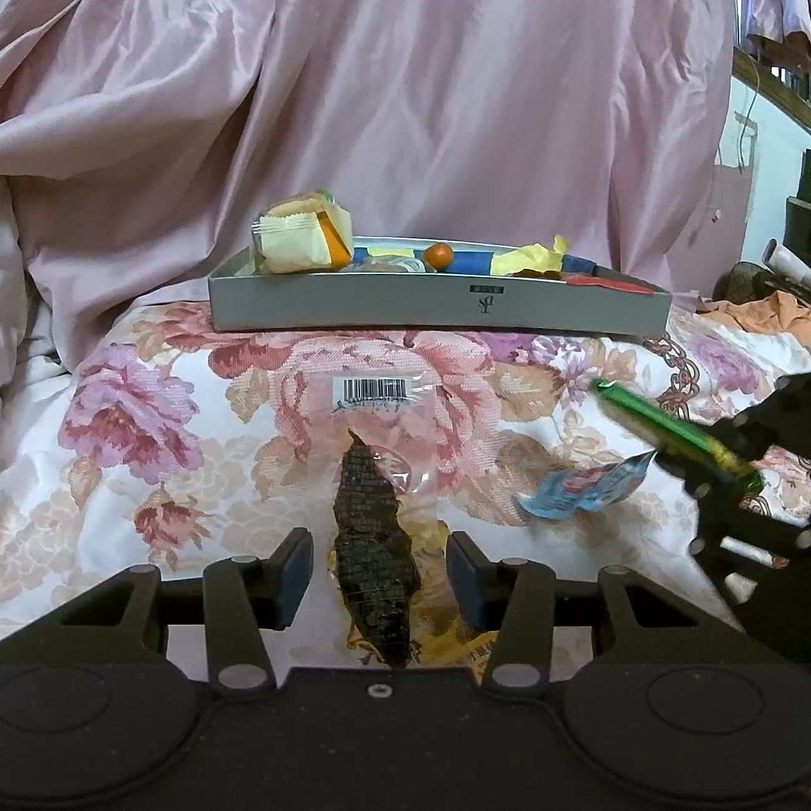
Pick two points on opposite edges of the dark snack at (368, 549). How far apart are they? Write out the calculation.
Physical size ~ 2.5 cm
Edges: (335, 557), (410, 539)
Size in the image = sqrt((410 - 335)**2 + (557 - 539)**2) = 77 px
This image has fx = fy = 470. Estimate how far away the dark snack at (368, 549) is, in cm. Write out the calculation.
Distance = focal length * physical size / size in the image = 470 * 2.5 / 77 = 15.3 cm
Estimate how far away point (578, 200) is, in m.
0.606
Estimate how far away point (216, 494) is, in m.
0.265
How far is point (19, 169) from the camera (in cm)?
20.7
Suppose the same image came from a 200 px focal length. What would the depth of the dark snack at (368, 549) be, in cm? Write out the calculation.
Distance = focal length * physical size / size in the image = 200 * 2.5 / 77 = 6.5 cm
